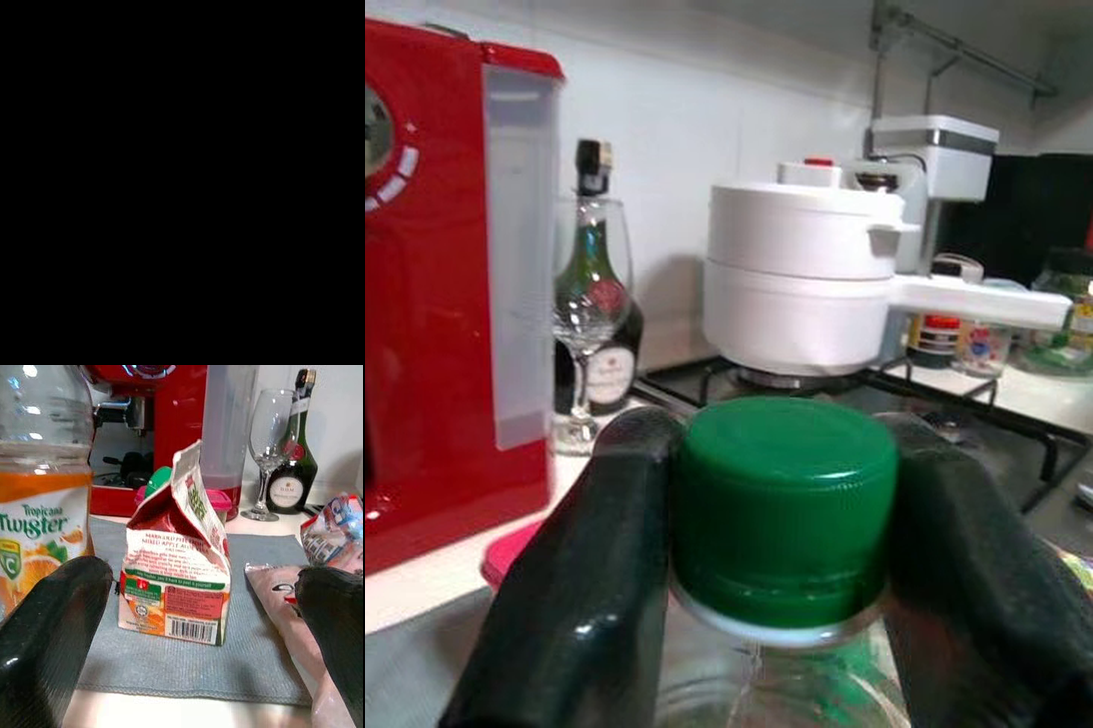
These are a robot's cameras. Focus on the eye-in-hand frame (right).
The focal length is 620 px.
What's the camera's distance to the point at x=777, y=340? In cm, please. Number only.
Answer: 55.1
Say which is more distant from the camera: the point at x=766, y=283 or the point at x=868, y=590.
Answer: point at x=766, y=283
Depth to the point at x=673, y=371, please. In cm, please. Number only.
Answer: 65.0
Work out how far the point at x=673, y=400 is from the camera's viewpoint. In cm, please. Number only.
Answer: 58.8
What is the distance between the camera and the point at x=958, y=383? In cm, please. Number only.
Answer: 73.9
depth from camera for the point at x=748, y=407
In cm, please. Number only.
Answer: 9.2
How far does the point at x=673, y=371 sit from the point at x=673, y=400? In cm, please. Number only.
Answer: 6.8
